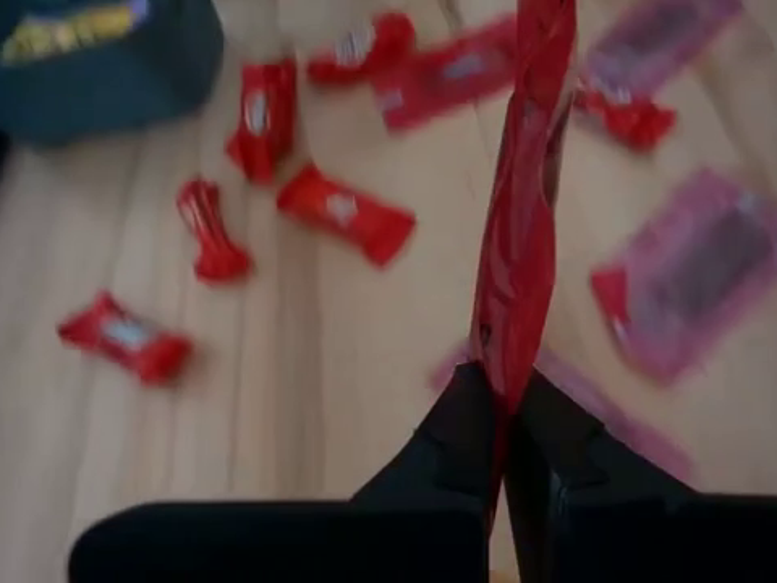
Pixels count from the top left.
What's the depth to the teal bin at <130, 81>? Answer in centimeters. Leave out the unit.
36.9
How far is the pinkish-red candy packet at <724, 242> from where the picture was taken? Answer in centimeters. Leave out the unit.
26.1
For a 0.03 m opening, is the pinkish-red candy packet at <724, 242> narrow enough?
no
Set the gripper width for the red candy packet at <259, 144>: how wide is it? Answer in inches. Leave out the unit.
1.4
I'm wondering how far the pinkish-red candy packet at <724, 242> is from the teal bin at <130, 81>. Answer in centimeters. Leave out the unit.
39.7
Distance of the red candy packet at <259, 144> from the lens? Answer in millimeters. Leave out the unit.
346
